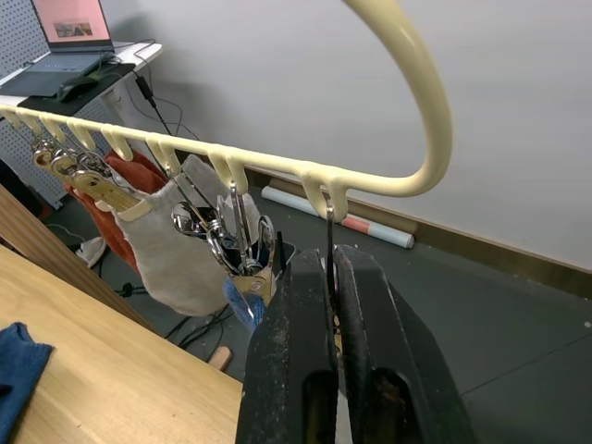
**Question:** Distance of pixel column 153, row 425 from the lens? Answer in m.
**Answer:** About 0.293 metres.

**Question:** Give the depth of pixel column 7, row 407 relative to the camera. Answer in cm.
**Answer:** About 33.1 centimetres.

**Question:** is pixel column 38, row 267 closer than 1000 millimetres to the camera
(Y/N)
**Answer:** Y.

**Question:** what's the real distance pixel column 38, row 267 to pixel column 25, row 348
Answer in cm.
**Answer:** About 16.0 centimetres.

